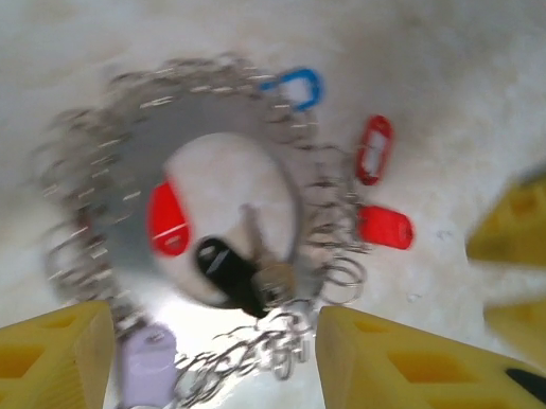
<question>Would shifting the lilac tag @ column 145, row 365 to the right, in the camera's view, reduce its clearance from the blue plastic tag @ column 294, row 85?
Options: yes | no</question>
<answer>yes</answer>
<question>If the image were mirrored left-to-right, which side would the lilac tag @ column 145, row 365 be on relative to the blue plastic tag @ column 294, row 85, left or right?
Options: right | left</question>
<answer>right</answer>
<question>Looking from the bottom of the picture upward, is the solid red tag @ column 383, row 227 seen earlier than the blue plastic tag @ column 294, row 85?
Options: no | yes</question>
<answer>yes</answer>
